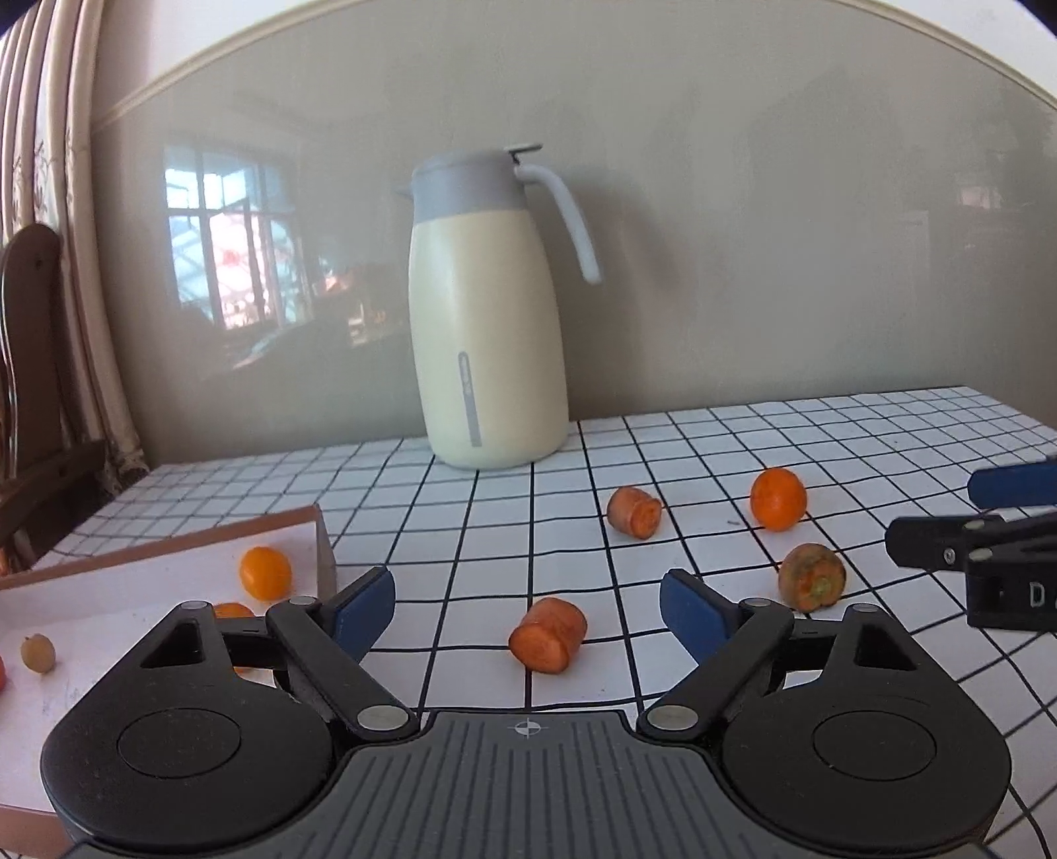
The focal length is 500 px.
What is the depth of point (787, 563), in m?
0.227
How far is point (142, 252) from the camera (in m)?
0.485
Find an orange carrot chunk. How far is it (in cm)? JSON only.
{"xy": [548, 636], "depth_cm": 20.6}
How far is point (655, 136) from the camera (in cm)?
44.3
